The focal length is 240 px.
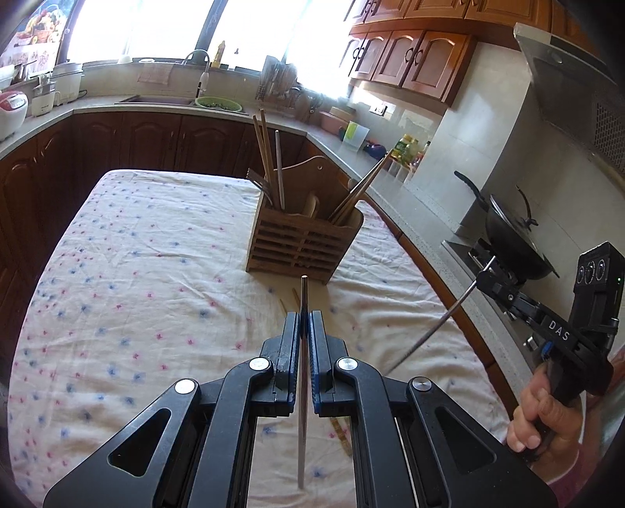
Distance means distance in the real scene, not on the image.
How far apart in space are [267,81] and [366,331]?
1.60 m

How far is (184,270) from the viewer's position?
322 millimetres

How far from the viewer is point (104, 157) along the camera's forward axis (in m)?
0.93

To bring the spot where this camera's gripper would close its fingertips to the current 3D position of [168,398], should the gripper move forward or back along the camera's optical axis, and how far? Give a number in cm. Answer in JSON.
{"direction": "back", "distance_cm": 7.9}

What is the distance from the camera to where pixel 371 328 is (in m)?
0.36

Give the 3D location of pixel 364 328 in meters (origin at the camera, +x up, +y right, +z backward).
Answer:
(-0.112, 0.100, -0.359)

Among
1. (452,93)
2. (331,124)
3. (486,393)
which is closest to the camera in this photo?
(486,393)

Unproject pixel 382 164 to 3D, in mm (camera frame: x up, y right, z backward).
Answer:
(142, 126, -339)

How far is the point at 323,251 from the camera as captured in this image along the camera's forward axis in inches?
14.38

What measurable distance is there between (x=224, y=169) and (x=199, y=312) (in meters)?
1.19

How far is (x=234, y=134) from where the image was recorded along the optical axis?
116.1 centimetres

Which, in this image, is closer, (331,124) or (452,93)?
(452,93)

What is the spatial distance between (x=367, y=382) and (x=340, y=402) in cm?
1.0

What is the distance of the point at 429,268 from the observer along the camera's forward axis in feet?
1.86

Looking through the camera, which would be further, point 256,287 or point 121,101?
point 121,101

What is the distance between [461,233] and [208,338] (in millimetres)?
922

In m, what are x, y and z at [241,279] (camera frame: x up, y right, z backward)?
(-0.033, -0.088, -0.352)

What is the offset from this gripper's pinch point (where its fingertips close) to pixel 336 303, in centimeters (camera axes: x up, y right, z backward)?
(-4.1, 5.8, -25.1)

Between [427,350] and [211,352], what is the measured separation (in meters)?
0.35

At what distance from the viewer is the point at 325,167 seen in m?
0.34

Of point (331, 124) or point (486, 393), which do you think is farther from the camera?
point (331, 124)

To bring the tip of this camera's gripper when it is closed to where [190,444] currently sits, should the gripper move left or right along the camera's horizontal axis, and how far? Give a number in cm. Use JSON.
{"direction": "left", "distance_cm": 2.9}

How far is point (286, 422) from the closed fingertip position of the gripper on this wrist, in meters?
0.17

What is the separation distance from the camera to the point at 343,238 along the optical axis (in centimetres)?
34.9

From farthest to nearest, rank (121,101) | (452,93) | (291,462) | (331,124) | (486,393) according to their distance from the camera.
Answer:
(331,124) → (121,101) → (452,93) → (486,393) → (291,462)

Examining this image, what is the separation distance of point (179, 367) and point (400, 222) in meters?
0.65

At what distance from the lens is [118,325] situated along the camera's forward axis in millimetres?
218
